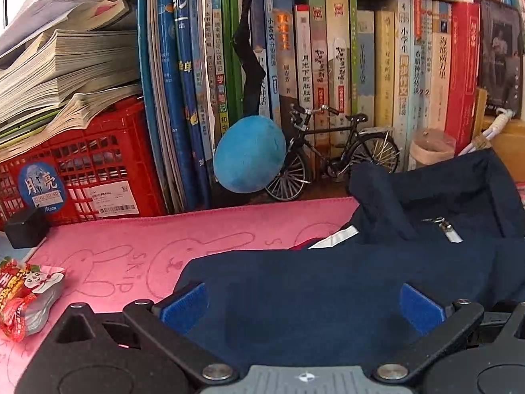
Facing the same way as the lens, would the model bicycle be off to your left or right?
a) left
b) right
b)
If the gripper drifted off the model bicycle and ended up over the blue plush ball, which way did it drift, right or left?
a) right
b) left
b)
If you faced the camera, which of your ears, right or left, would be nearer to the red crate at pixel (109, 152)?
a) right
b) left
a)
